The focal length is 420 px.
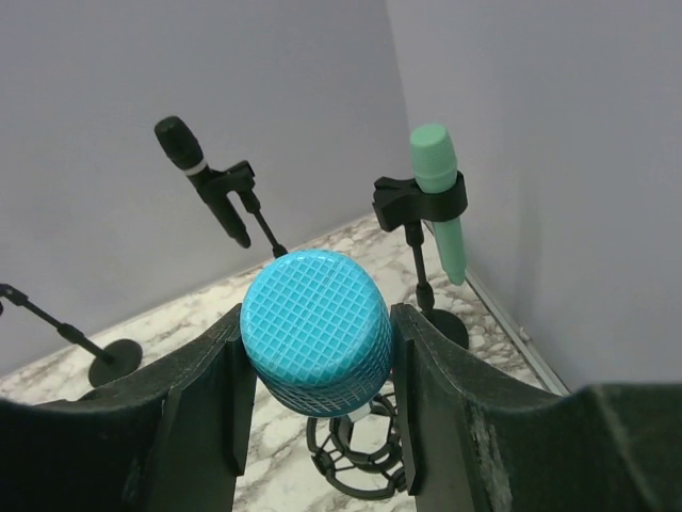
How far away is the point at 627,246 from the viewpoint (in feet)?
1.25

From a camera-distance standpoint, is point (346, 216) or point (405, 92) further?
point (346, 216)

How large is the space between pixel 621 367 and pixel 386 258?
44.5 cm

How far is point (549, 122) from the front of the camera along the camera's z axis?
0.41m

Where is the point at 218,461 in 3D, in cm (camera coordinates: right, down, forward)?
(-2.7, 4.3, 8.9)

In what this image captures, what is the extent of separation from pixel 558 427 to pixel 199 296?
0.92 meters

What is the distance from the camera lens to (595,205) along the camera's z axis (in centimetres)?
39.8

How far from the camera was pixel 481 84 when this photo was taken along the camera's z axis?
0.50 metres

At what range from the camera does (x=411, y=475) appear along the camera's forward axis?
0.10m

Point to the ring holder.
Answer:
[368, 461]

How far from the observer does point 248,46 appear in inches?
25.18

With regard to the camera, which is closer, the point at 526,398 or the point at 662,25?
the point at 526,398

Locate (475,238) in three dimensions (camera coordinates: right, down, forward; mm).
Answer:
(229, -34, 725)

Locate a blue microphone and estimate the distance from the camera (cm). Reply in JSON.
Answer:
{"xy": [317, 344], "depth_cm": 10.2}

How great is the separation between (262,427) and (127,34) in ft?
2.02

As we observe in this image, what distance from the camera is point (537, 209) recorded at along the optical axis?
50.0 centimetres

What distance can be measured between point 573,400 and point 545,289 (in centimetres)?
58.6

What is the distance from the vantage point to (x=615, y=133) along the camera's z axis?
0.34 meters

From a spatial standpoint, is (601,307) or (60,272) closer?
(601,307)
